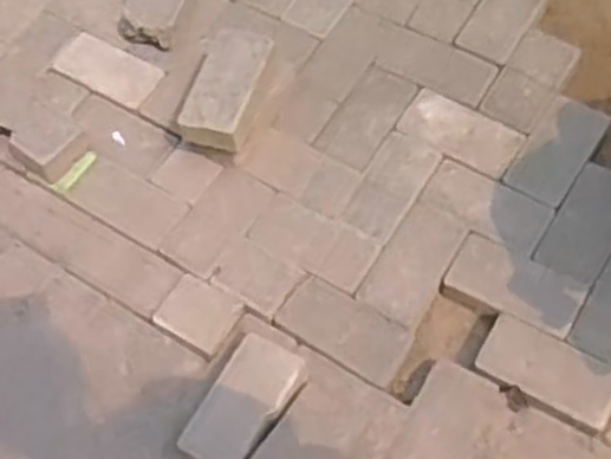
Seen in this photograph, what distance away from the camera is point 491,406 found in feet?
4.31

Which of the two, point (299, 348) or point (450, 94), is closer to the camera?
point (299, 348)

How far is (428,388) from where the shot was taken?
1329mm

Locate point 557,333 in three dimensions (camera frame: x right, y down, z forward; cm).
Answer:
(37.4, 15.4, 134.5)

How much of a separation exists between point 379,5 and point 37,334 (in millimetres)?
828

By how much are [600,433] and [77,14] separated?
1.13 metres

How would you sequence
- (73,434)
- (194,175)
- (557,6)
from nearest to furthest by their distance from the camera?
(73,434), (194,175), (557,6)

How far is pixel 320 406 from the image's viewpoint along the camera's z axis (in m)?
1.27

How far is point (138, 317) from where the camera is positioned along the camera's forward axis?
1368 mm

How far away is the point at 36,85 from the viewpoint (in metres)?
1.55

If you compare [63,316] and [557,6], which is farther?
[557,6]

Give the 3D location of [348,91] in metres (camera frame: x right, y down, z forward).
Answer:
(0.073, -0.236, 1.539)

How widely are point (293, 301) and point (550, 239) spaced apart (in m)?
0.41

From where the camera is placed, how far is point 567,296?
4.489 feet

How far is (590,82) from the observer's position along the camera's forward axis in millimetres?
1585

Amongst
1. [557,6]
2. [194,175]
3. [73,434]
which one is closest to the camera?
[73,434]

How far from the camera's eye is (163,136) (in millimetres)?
1510

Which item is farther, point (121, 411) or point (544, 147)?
point (544, 147)

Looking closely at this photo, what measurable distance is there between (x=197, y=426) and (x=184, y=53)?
0.69m

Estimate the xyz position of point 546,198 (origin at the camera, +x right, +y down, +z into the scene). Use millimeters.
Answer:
(383, -50, 1443)

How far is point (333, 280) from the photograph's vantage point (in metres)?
1.40

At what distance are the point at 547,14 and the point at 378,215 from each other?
53.1 cm

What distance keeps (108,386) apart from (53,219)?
0.998ft
